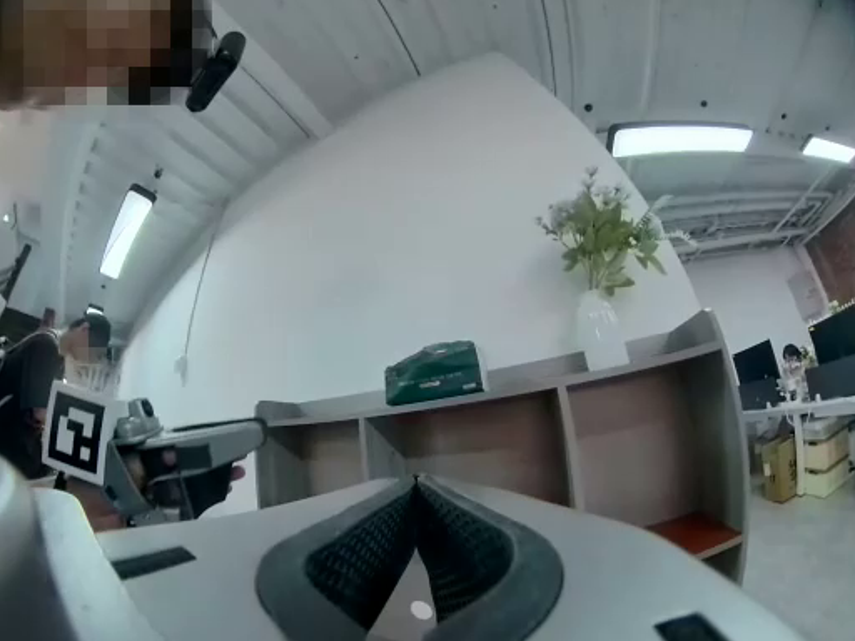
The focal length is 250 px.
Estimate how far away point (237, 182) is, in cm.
138.1
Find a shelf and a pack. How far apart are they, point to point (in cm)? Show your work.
Shelf: at (618, 373), depth ~ 29.2 cm
Pack: at (436, 373), depth ~ 39.4 cm
Gap across the image ~ 24.4 cm
Depth gap = 39.4 - 29.2 = 10.2 cm
Total distance = sqrt(gap across the image**2 + depth gap**2) = sqrt(24.4**2 + 10.2**2) = 26.4 cm
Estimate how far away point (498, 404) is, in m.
0.46
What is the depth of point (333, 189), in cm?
86.8
